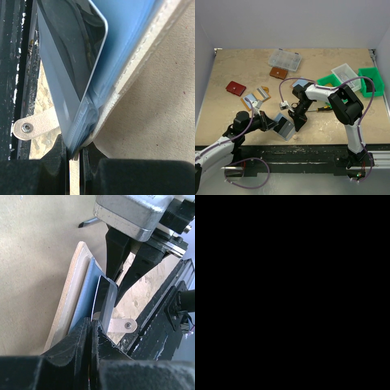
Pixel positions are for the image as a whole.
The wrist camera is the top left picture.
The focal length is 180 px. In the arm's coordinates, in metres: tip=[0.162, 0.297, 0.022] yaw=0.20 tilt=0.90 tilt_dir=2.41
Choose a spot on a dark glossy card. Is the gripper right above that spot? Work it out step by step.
Dark glossy card: pixel (73, 44)
Where the gripper would land: (85, 127)
Offset right in the image ≈ 0.034 m, ignoring height (the point only appears left of the landing spot because of the viewpoint)
Offset up in the image ≈ 0.061 m
Image right, in the arm's axes = (cos(yaw), sin(yaw)) = (cos(0.20), sin(0.20)) = (0.980, 0.199)
Image up, in the arm's axes = (-sin(yaw), cos(yaw)) = (-0.199, 0.980)
Move = offset right * image right + offset up * image up = 0.034 * (0.980, 0.199) + 0.061 * (-0.199, 0.980) = (0.021, 0.067) m
Goal = tip + move = (0.162, 0.297) + (0.021, 0.067) = (0.183, 0.364) m
Length of the move = sqrt(0.021^2 + 0.067^2) = 0.070 m
Lined up (within 0.02 m)? 0.070 >= 0.02, so no
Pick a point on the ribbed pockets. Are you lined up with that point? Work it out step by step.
Ribbed pockets: pixel (87, 117)
Where the gripper would land: (85, 127)
Offset right in the image ≈ 0.042 m
Offset up in the image ≈ 0.026 m
Image right, in the arm's axes = (cos(yaw), sin(yaw)) = (cos(0.20), sin(0.20)) = (0.980, 0.199)
Image up, in the arm's axes = (-sin(yaw), cos(yaw)) = (-0.199, 0.980)
Move = offset right * image right + offset up * image up = 0.042 * (0.980, 0.199) + 0.026 * (-0.199, 0.980) = (0.036, 0.034) m
Goal = tip + move = (0.162, 0.297) + (0.036, 0.034) = (0.198, 0.331) m
Length of the move = sqrt(0.036^2 + 0.034^2) = 0.050 m
Lined up (within 0.02 m)? 0.050 >= 0.02, so no
